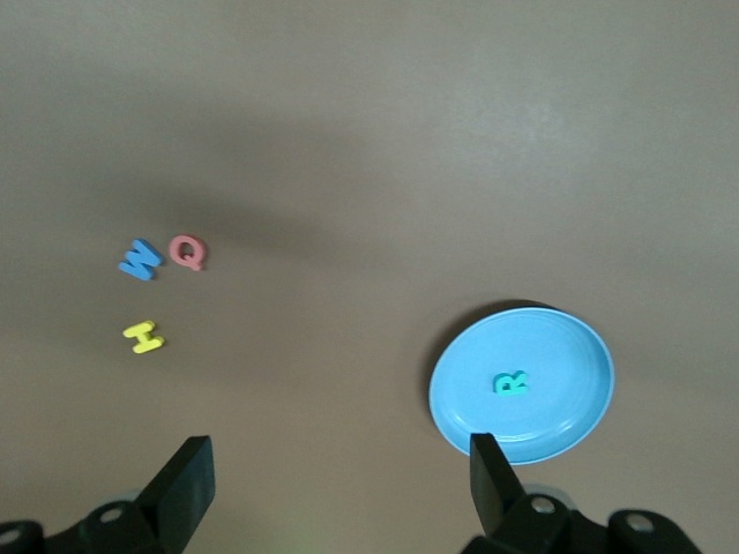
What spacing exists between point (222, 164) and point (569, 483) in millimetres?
547

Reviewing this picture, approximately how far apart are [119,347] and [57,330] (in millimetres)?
68

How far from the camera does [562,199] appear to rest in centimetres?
43.5

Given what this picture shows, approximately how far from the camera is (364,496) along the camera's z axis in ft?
1.835

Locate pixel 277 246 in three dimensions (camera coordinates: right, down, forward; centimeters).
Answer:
(-9.5, -3.3, 44.9)

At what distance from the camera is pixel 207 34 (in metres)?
0.386

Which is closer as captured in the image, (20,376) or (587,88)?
(587,88)

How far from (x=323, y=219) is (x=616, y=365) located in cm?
36.0

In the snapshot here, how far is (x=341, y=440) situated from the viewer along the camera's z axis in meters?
0.530

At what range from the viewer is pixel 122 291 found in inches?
18.32

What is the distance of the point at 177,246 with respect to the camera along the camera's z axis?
17.44 inches

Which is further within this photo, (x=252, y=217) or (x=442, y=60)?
(x=252, y=217)

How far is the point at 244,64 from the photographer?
39.4 cm

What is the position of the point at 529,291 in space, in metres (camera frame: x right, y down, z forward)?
(0.165, 0.013, 0.467)

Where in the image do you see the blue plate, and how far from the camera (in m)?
(522, 382), 0.495 m

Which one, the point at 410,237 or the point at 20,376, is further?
the point at 20,376

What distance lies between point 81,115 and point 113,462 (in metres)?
0.401

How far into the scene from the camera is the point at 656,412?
51.6 centimetres
